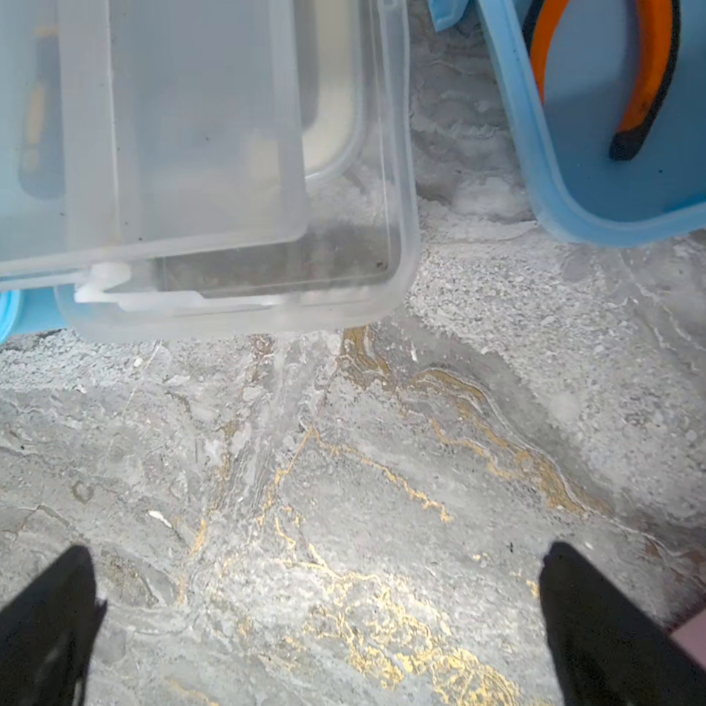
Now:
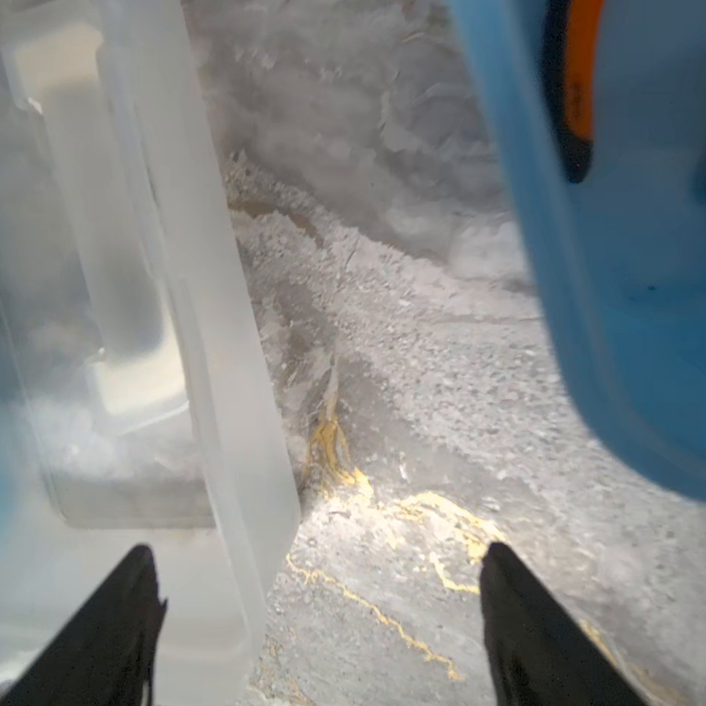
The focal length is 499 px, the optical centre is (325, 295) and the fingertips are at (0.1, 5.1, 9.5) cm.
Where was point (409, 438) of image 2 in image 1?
[419, 329]
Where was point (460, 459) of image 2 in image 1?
[455, 341]
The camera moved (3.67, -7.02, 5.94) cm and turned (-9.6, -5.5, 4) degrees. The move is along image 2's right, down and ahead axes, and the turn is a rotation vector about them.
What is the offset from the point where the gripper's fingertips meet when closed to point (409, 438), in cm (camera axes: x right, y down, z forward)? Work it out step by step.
Same point in image 1: (419, 329)
Lens distortion: small
Without the rotation = (419, 329) rotated by (9.6, 5.5, -4) degrees = (469, 236)
Parallax in y = 236 − 438 = -202 px
Pixels from centre = 236 − 295 = -59 px
Depth = (focal length × move down − pixels from centre × move ahead) ÷ parallax = (499 × (-7.02) − (-59) × 5.94) ÷ (-202) = (-3502.98 − (-350.46)) ÷ (-202) = -3152.52 ÷ (-202) = 15.6 cm
Right of the camera ≈ 2.6 cm
Down from the camera ≈ 4.2 cm
From the fingertips = (right, down, depth) − fingertips = (2.6, 4.2, 15.6) − (0.1, 5.1, 9.5) = (2.5, -0.9, 6.1) cm
Would closing now pinch that exact spot? no
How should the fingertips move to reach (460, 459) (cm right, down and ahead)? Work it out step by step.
Same point in image 1: (455, 341)
Lens distortion: small
Without the rotation = (455, 341) rotated by (9.6, 5.5, -4) degrees = (508, 246)
Parallax in y = 246 − 459 = -213 px
Pixels from centre = 246 − 295 = -49 px
Depth = (focal length × move down − pixels from centre × move ahead) ÷ parallax = (499 × (-7.02) − (-49) × 5.94) ÷ (-213) = (-3502.98 − (-291.06)) ÷ (-213) = -3211.92 ÷ (-213) = 15.1 cm
Right of the camera ≈ 4.1 cm
Down from the camera ≈ 4.6 cm
From the fingertips = (right, down, depth) − fingertips = (4.1, 4.6, 15.1) − (0.1, 5.1, 9.5) = (4.0, -0.5, 5.6) cm
Would closing now pinch that exact spot? no
